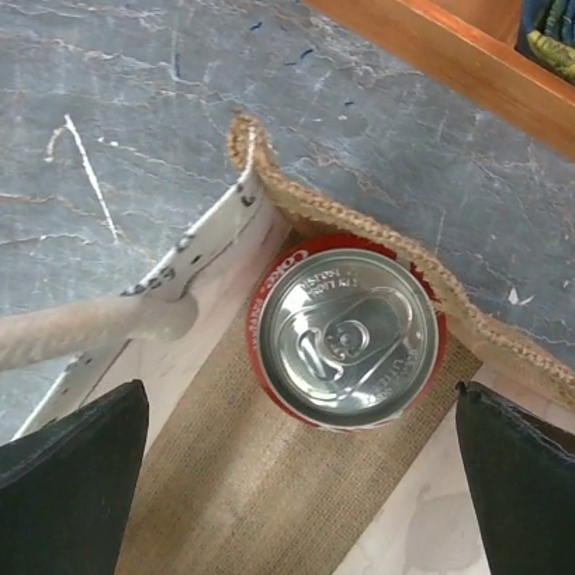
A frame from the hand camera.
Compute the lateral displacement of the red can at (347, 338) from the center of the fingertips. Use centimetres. 1.4 cm to the right, more or less.
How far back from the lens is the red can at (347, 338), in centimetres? 16.1 cm from the camera.
